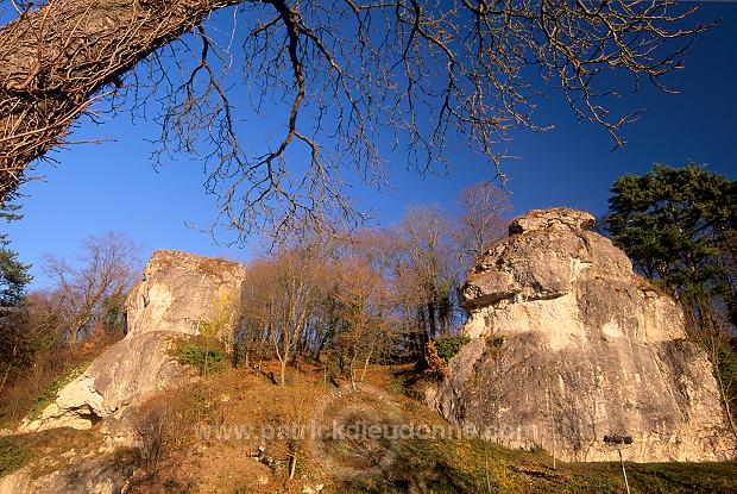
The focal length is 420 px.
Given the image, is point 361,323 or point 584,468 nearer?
point 584,468

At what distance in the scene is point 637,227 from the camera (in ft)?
77.4

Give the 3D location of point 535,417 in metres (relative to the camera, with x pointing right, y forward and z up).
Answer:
(5.46, 13.86, -5.56)

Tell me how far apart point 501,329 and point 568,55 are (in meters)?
15.5

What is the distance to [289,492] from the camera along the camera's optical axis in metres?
11.2

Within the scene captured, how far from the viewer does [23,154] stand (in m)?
1.66

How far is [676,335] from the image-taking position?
15.7m

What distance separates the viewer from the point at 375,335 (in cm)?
1952

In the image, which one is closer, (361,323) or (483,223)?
(361,323)

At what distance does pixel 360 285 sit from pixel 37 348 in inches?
735

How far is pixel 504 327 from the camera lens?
54.9ft

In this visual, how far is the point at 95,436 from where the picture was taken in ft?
51.2

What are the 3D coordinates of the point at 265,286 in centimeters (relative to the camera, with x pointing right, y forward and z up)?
(-527, 2170, -201)

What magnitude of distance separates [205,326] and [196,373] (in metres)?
2.80

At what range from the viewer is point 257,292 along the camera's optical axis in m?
22.5

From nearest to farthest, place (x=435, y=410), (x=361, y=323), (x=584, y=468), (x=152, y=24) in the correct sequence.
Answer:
(x=152, y=24) < (x=584, y=468) < (x=435, y=410) < (x=361, y=323)

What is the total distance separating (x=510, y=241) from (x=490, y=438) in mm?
8048

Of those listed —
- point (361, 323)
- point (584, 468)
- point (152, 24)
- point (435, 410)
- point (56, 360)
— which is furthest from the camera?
point (56, 360)

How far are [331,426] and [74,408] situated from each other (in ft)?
38.1

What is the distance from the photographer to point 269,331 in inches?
880

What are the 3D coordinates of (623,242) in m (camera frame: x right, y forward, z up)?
(14.63, 24.30, 0.27)

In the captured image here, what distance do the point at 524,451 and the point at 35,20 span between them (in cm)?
1502

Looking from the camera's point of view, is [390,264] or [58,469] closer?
[58,469]
